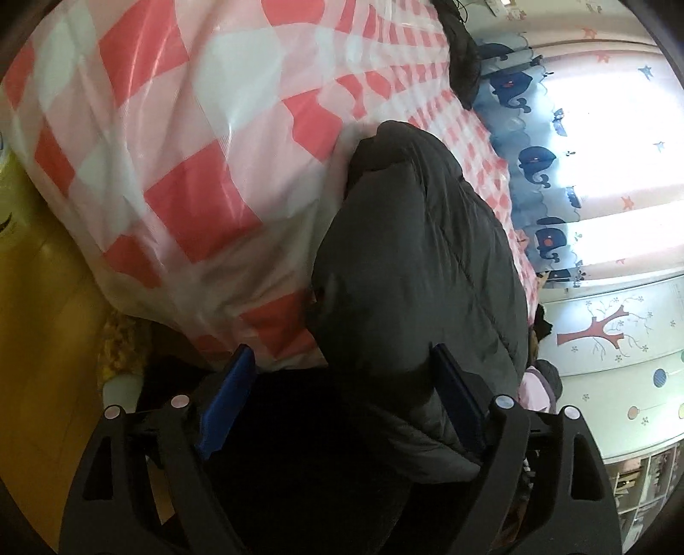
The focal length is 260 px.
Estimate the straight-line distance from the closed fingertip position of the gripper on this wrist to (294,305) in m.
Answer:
0.065

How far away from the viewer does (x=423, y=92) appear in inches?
20.81

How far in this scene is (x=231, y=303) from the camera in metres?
0.176

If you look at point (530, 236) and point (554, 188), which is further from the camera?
point (530, 236)

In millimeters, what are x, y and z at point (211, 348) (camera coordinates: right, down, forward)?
(-114, 62, 211)

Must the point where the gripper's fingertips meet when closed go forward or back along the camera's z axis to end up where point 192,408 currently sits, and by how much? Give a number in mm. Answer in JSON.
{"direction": "back", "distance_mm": 58}

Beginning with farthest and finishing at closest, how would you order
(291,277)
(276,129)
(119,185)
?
(291,277) → (276,129) → (119,185)

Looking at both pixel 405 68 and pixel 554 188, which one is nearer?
pixel 405 68

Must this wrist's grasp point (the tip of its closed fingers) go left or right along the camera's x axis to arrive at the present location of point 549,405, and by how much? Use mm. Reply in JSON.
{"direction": "right", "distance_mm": 901}

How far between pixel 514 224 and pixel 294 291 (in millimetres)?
1640

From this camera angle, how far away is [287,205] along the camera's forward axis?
15.4 cm

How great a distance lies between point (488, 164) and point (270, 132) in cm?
109.1

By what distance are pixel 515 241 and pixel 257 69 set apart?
4.760 feet

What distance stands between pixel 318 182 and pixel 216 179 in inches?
2.78

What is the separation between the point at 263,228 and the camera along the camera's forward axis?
0.492ft

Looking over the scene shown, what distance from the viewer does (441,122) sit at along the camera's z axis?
0.634 m

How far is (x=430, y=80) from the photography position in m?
0.574

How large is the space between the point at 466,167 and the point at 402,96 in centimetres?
46.3

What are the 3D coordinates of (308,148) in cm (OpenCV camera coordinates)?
(-2.1, -8.7, 16.2)

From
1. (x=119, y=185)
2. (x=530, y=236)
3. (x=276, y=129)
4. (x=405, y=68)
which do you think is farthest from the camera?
(x=530, y=236)

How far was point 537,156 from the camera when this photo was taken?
975mm

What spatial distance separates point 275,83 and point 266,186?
72 mm

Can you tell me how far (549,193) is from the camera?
3.546ft

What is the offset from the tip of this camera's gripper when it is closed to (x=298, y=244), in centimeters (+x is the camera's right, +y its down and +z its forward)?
(-2.6, -5.6, 3.5)

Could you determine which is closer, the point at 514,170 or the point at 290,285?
the point at 290,285

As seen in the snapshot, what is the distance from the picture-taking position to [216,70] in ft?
0.321

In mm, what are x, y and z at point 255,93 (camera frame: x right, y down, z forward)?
(-49, -108, 121)
